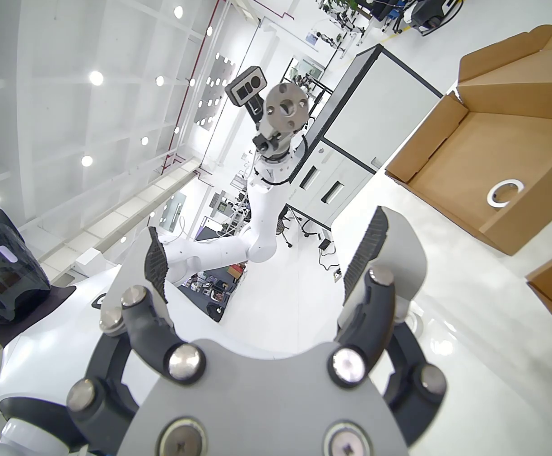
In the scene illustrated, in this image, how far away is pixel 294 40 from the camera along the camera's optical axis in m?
4.873

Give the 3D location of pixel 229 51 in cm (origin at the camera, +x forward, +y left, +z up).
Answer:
(533.3, 125.6, 465.1)

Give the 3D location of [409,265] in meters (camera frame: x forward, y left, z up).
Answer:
(0.082, -0.049, -0.014)

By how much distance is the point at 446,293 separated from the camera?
33.9cm

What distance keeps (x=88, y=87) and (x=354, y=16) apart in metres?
4.900

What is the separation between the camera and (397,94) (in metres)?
0.785

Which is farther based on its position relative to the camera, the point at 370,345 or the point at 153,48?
the point at 153,48

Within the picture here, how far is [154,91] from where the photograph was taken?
4533 mm

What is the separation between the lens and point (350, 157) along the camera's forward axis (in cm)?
92.3

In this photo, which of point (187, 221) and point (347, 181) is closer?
point (347, 181)

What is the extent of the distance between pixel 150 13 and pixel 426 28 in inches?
174.20

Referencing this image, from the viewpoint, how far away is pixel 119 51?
3306 mm

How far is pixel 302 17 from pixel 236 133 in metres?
3.085

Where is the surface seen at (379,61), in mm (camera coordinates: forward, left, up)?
(737, -372, 602)

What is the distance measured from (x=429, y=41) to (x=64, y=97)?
5.020m

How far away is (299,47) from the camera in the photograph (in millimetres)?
4920

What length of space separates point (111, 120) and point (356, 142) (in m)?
5.010

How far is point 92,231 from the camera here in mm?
4698

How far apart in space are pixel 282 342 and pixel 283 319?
0.266m

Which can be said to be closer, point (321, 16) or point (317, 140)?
point (317, 140)

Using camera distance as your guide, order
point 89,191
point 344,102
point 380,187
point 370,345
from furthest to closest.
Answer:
point 89,191
point 344,102
point 380,187
point 370,345

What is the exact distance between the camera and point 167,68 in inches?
178.17

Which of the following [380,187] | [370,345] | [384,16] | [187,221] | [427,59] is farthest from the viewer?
[187,221]
